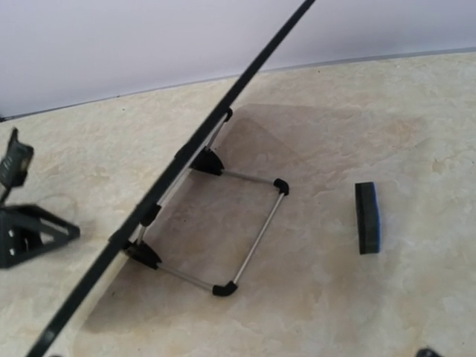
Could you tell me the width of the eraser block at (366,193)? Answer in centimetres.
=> 2.2 cm
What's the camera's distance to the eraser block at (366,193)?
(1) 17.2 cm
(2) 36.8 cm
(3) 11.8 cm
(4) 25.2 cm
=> 2
